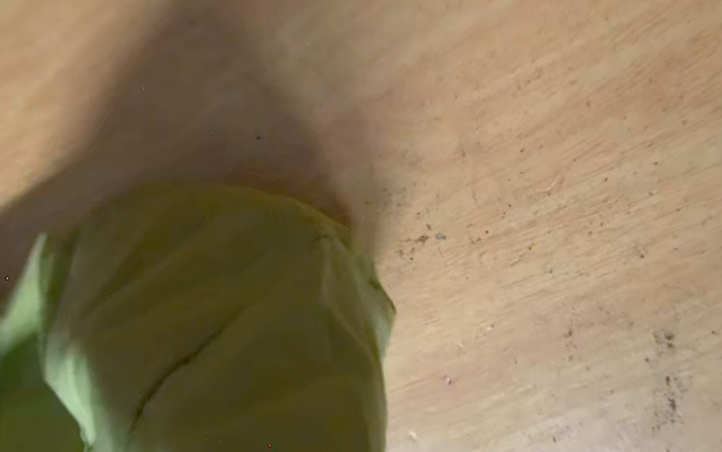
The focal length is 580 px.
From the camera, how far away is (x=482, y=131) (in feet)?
0.882

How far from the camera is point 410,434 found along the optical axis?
0.927 feet

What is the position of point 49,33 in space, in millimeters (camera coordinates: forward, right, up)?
(277, -158, 91)

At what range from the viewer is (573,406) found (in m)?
0.277

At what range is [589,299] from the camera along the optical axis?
0.272 meters

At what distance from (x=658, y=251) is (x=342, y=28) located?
16.7 centimetres

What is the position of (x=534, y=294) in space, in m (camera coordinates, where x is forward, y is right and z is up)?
(0.274, 0.077, -0.030)

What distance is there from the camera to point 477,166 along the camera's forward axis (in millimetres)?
270

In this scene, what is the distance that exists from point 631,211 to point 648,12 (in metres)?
0.079

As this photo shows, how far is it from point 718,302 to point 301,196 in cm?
18.7

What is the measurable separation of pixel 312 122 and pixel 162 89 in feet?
0.250

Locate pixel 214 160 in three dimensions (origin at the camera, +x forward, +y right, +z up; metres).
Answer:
(0.277, -0.073, 0.030)

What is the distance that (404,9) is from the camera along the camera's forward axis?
26.7 centimetres

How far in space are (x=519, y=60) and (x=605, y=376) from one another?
139 mm

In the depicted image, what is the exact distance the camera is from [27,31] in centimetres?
27.8

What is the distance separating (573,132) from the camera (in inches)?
10.50

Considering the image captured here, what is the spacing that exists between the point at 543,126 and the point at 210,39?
0.158 meters

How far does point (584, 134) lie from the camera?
10.50 inches
